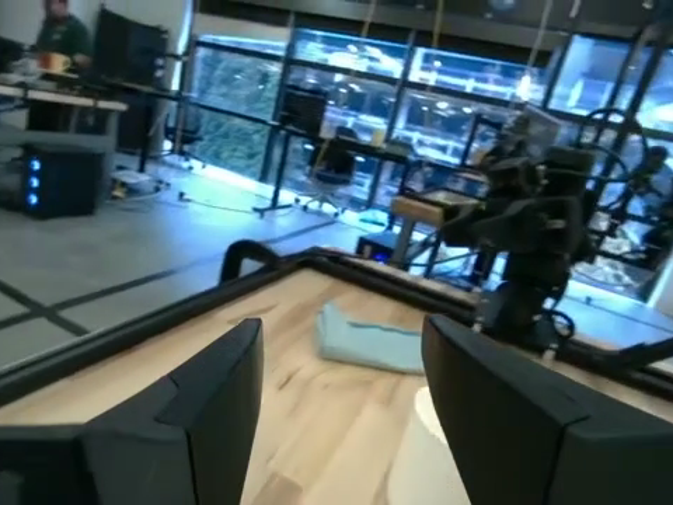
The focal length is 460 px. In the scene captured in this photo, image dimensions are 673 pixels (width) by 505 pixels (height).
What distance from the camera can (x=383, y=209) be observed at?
458.8cm

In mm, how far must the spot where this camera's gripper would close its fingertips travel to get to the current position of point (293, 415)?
335

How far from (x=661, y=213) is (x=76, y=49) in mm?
3525

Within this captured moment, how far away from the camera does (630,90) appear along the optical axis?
390.5 cm

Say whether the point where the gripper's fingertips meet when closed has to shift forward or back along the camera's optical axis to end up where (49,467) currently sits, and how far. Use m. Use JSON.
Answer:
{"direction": "back", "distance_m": 0.076}

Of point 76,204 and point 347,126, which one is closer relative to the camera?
point 76,204

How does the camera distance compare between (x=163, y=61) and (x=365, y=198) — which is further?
(x=365, y=198)

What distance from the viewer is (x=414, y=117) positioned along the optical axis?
4.347m

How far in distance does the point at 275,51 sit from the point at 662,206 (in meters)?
3.871

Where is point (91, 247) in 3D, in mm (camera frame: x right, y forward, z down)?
(-1479, 2621, -30)

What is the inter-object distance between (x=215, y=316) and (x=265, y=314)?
0.071m

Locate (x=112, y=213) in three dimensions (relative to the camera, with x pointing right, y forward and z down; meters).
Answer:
(-1.690, 3.292, -0.291)

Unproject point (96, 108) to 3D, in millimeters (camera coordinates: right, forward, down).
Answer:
(-1751, 3162, -1046)

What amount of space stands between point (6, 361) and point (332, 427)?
5.251 ft

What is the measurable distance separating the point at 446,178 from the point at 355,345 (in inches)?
122.14

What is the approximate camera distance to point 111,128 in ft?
10.960

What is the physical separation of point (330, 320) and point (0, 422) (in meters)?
0.353

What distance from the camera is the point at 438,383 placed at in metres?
0.097

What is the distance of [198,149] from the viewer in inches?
197.15

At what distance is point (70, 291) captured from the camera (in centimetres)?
209.0

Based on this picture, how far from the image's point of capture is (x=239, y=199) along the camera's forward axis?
467.5 cm

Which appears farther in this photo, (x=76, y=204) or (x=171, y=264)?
(x=76, y=204)

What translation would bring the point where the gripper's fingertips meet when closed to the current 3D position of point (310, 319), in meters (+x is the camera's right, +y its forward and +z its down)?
(-0.038, 0.520, 0.072)

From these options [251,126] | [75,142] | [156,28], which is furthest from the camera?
[251,126]

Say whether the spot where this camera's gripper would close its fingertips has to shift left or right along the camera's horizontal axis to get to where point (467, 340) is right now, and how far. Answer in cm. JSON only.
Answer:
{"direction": "right", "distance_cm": 2.5}

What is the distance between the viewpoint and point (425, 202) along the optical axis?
2.156m

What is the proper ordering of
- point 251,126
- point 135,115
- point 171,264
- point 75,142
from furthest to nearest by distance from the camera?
point 251,126
point 135,115
point 75,142
point 171,264
